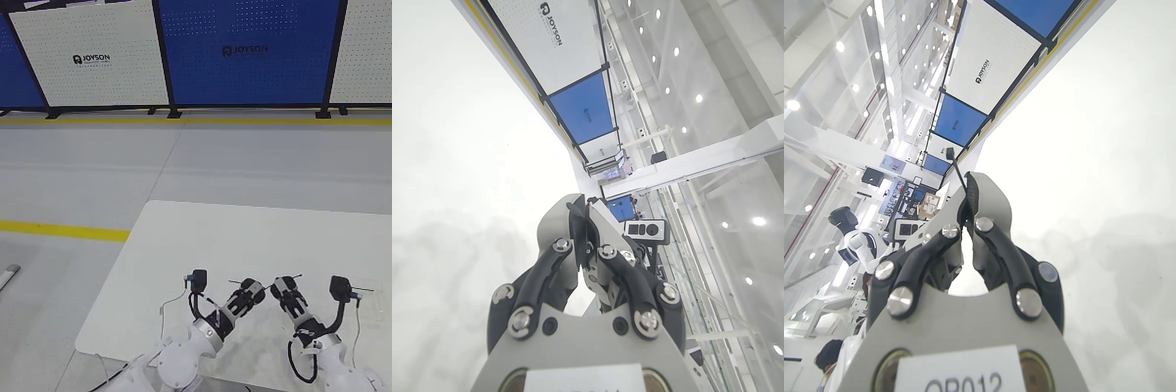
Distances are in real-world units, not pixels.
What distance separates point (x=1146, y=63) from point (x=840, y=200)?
Roughly 7.74 m.
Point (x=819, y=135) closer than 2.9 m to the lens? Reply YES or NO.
NO.
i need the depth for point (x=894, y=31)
Roughly 4.75 m.
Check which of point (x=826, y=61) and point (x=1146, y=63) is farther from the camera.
Point (x=826, y=61).
